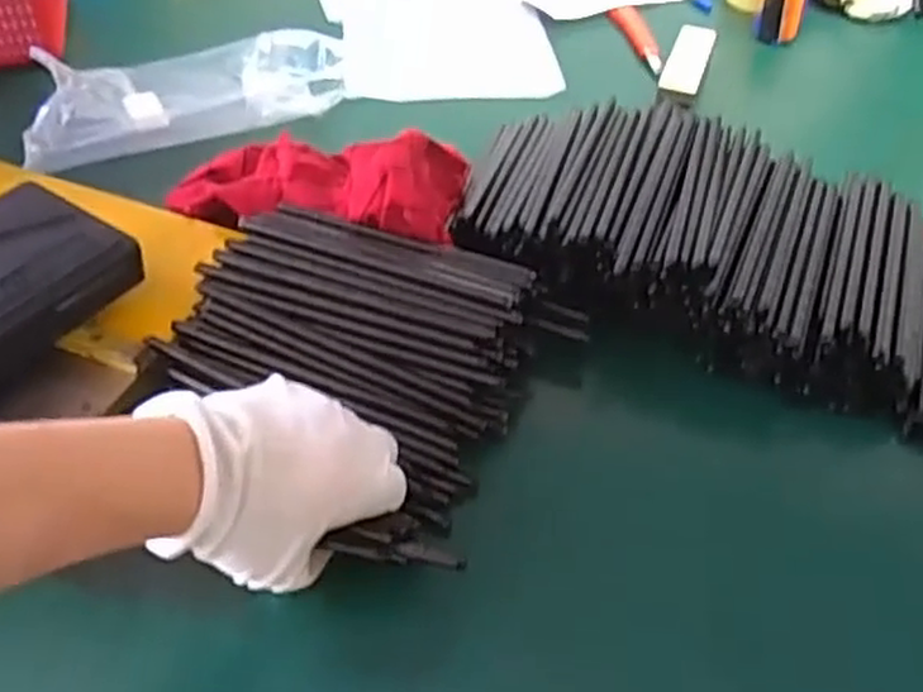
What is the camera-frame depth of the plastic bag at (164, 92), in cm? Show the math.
Edges: (36, 113), (345, 90)
Physical size parallel to the image plane ≈ 25.6 cm
Size in pixels = √((345 − 36)² + (113 − 90)²) = 310 px
Focal length ≈ 900 px
Distance = focal length × physical size ÷ size in pixels = 900 × 25.6 ÷ 310 = 74.3 cm
